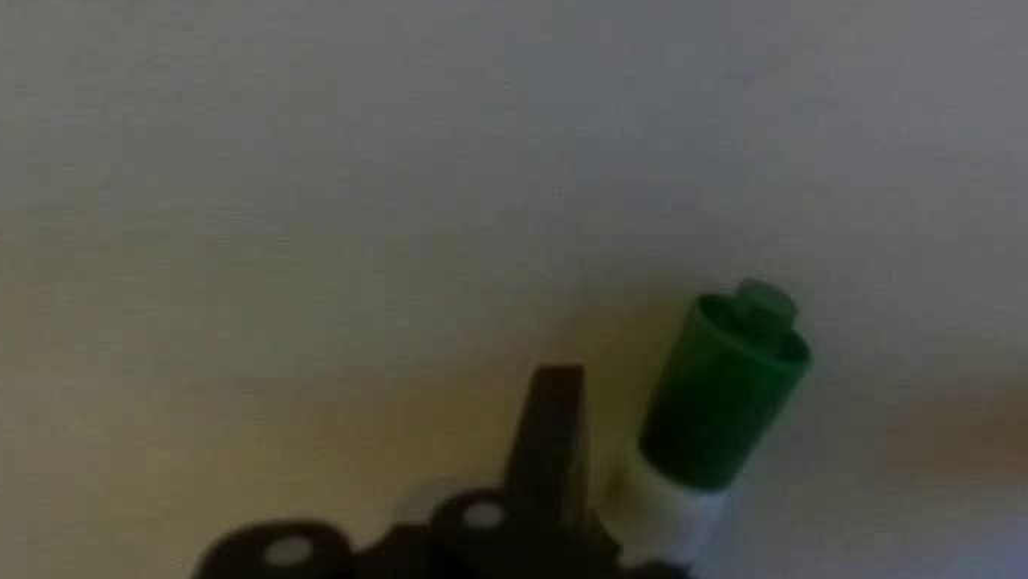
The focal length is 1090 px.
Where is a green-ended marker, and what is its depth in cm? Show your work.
Position in the image: (740, 352)
Edge pixels: (653, 395), (750, 453)
Size in pixels = √((750 - 653)² + (453 - 395)²) = 113 px
Physical size ≈ 1.6 cm
Depth = focal length × physical size / size in pixels = 1090 × 1.6 / 113 = 15.4 cm
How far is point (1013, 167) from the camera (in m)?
0.154
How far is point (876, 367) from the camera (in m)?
0.165
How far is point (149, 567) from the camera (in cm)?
18.0
